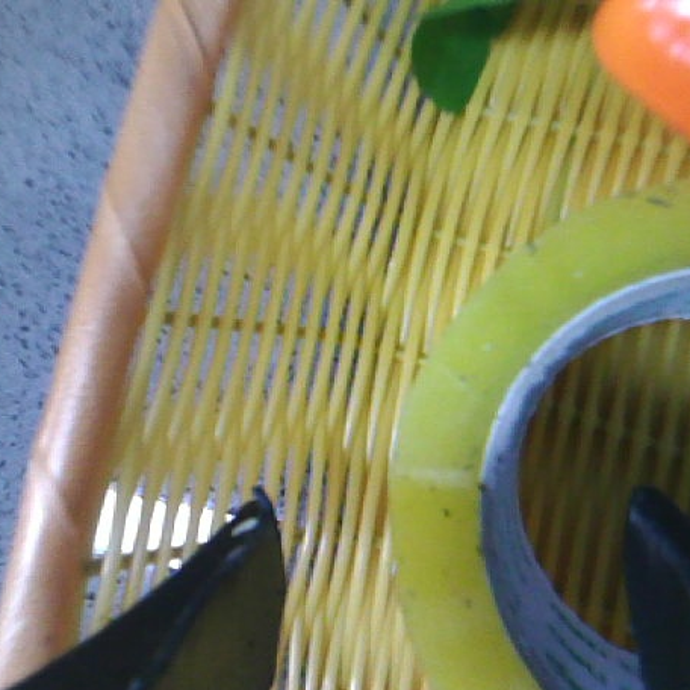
From the fingertips, the distance to the yellow basket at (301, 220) comes to 83 mm.
